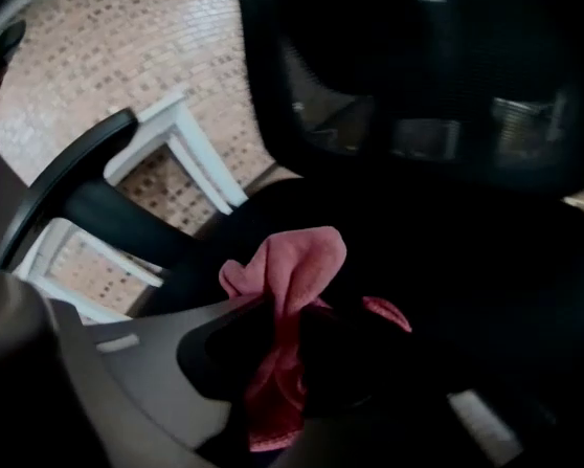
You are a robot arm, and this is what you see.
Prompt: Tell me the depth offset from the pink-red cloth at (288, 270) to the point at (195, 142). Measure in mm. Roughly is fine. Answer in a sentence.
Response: The additional distance from the camera to the point at (195, 142), beyond the pink-red cloth at (288, 270), is 298 millimeters.

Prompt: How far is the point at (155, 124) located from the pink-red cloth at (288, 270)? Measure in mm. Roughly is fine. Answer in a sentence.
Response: The Euclidean distance from the point at (155, 124) to the pink-red cloth at (288, 270) measures 545 millimeters.

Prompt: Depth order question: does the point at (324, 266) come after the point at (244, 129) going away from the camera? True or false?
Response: False

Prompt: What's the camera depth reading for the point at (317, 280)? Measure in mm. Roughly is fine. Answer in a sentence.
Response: From the lens, the point at (317, 280) is about 105 millimeters away.

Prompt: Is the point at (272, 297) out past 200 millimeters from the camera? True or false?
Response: False

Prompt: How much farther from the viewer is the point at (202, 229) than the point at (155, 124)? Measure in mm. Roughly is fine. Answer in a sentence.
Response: Taking the point at (155, 124) as the reference, the point at (202, 229) is farther away by 783 millimeters.

